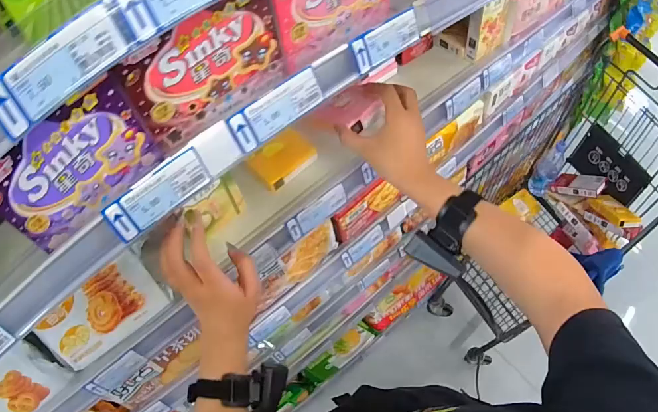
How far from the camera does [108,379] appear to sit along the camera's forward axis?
449 millimetres

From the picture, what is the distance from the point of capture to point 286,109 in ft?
1.195

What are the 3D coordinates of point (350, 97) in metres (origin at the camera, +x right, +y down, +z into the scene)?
(0.028, -0.140, 0.518)

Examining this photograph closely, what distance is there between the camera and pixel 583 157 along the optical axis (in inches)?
41.82

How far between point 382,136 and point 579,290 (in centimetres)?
26.9

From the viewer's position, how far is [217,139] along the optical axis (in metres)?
0.336

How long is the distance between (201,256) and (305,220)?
192 millimetres

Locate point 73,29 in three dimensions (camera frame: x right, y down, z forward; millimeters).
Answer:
(-150, -103, 190)

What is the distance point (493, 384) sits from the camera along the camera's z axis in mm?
1255

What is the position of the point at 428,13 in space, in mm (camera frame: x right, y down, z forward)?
(115, -220, 422)

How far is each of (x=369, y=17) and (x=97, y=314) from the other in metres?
0.455

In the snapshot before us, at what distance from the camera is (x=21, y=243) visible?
1.046ft

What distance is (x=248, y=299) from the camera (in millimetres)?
403

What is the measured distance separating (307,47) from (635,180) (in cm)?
106.4

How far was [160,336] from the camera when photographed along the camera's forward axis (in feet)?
1.581

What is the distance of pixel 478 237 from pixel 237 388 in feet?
0.973

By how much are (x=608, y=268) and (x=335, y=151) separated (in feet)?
1.962

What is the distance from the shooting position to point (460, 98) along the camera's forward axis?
0.623 m
